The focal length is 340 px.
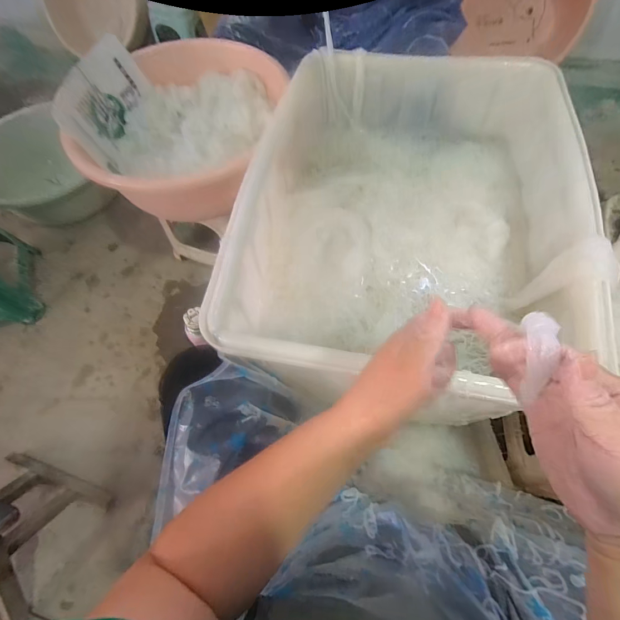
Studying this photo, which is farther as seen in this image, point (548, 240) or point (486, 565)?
point (548, 240)

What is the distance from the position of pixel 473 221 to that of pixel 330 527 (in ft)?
1.910

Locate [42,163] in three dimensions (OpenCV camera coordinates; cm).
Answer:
(-97.4, -53.1, 124.4)

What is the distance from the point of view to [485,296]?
0.602m

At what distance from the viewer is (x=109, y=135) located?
0.800 metres

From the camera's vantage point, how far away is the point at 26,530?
70.8 cm

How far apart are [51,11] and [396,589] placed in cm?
269.7

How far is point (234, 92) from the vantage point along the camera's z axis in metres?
0.804

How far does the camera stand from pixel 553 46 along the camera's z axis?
4.785 feet

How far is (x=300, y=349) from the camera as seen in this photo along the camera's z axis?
483 mm

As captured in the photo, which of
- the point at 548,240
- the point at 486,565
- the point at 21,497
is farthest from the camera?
the point at 21,497

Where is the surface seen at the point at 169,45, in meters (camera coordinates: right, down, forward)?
(-0.348, -0.654, 0.847)

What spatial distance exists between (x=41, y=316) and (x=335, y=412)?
1129mm

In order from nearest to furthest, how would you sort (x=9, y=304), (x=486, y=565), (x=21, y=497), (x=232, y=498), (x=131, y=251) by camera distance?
1. (x=232, y=498)
2. (x=486, y=565)
3. (x=21, y=497)
4. (x=9, y=304)
5. (x=131, y=251)

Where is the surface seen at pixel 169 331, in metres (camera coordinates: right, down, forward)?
(-0.411, 0.064, 1.001)

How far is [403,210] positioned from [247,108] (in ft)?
1.418

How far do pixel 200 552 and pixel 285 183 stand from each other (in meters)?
0.638

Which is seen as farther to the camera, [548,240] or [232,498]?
[548,240]

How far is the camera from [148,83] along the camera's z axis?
863 millimetres

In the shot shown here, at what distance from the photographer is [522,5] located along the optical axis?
4.637 feet

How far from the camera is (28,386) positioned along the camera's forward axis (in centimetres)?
99.0

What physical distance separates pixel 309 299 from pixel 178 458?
1.047ft

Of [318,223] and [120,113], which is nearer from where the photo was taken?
[318,223]
